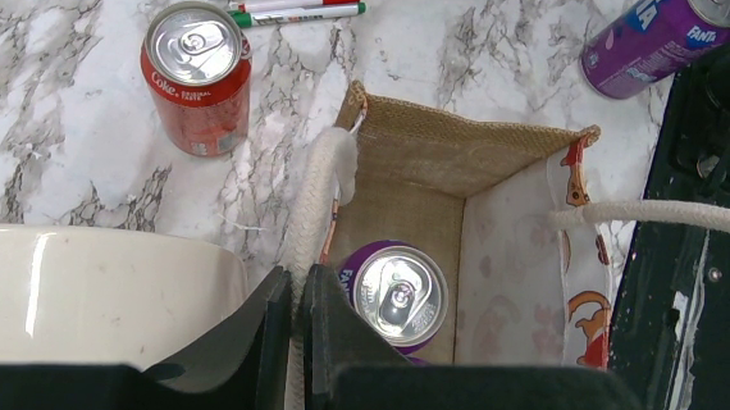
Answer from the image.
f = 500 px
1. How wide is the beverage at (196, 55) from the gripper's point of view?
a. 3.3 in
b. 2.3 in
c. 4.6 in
b. 2.3 in
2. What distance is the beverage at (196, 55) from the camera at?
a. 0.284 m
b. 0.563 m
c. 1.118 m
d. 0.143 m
a. 0.284 m
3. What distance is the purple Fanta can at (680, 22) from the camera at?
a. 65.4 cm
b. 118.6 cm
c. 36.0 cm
c. 36.0 cm
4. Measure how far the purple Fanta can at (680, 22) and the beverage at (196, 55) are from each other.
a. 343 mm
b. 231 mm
a. 343 mm
